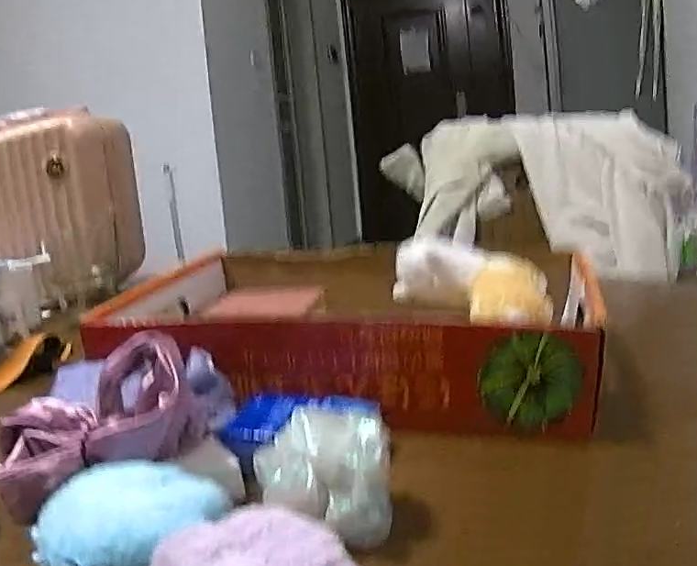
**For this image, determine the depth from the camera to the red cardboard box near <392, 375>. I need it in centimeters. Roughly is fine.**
38

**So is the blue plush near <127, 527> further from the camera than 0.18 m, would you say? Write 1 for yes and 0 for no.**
1

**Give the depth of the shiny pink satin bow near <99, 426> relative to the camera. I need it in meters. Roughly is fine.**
0.32

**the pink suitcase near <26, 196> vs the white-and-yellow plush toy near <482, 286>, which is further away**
pink suitcase

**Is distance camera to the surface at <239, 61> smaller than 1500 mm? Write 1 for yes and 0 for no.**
0

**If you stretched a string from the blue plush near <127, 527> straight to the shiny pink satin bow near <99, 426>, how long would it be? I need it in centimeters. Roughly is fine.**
9

